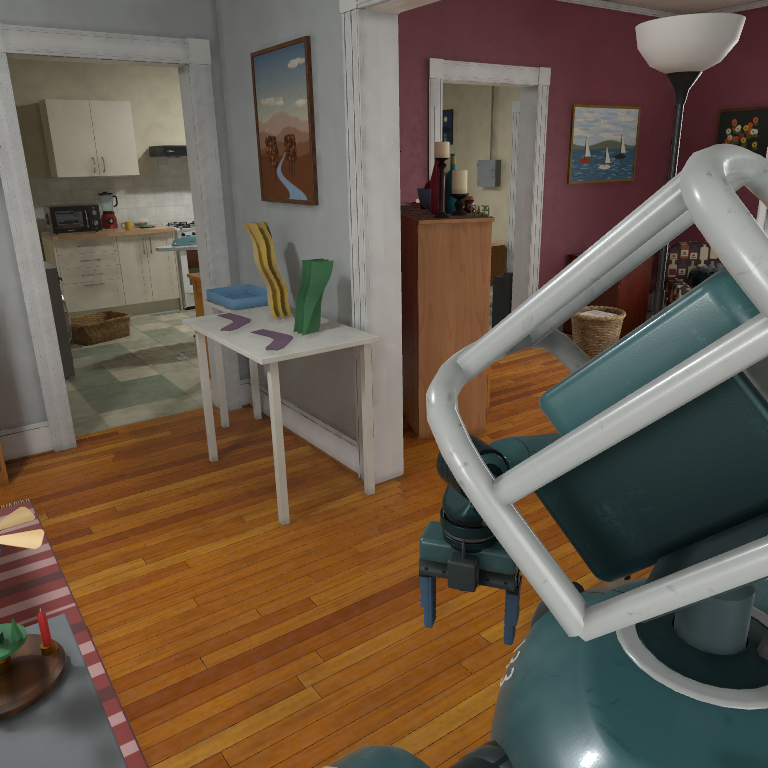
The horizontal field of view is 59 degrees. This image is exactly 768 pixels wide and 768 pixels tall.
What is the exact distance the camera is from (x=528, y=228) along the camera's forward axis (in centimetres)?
567.2

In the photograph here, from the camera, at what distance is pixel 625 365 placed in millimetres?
322

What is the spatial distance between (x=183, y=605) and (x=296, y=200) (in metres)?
2.013

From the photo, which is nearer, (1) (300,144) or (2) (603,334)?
(1) (300,144)

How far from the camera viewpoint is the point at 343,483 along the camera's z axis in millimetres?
3414

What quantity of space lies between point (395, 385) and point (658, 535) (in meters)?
2.969

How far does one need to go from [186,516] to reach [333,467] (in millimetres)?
817

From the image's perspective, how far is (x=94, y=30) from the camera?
136.77 inches

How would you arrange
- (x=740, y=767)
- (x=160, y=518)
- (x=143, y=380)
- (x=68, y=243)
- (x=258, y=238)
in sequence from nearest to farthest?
(x=740, y=767)
(x=160, y=518)
(x=258, y=238)
(x=143, y=380)
(x=68, y=243)

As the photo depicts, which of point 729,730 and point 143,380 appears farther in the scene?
point 143,380

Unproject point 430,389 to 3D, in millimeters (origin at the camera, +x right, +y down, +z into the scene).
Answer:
(25, 3, 360)

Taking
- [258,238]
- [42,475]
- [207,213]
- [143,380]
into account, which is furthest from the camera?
[143,380]

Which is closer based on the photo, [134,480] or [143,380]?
[134,480]

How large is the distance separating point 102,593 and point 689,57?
2.607m

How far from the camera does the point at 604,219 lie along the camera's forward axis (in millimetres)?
6202

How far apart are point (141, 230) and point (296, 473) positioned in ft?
14.717

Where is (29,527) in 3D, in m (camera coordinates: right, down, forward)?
(-1.610, 0.652, 3.049)

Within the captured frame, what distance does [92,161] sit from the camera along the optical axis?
678.8 cm

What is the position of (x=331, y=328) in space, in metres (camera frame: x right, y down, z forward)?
(-0.250, -0.264, 3.199)

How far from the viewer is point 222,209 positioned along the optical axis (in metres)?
4.071

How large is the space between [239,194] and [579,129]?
3.192 metres

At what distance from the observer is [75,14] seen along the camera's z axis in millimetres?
3408

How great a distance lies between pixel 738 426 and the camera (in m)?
0.309
